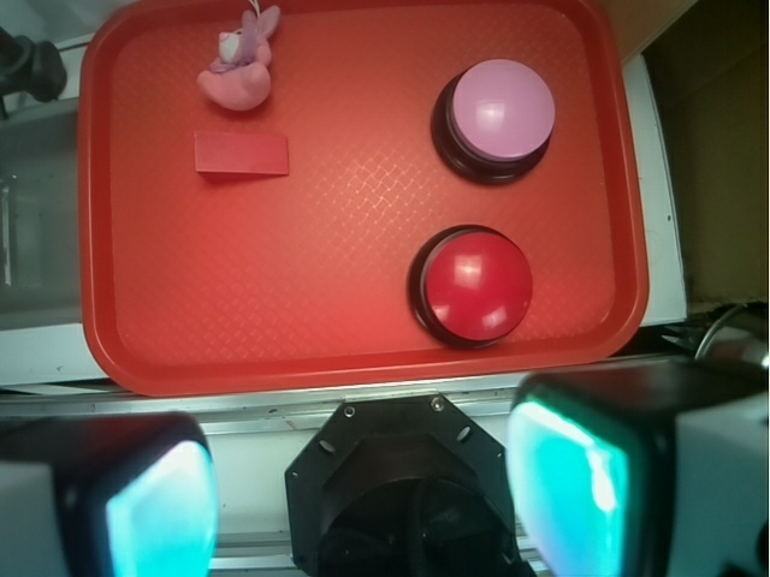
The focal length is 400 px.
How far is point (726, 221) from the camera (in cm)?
27.2
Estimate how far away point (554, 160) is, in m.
0.309
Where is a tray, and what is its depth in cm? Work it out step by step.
Pixel: (119, 349)
Edges: (80, 200), (637, 184)
Size in the image = sqrt((637 - 80)^2 + (200 - 184)^2) = 557 px
True size ≈ 42.3 cm
Depth = focal length * true size / size in the image = 400 * 42.3 / 557 = 30.4 cm
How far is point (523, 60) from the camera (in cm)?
31.1
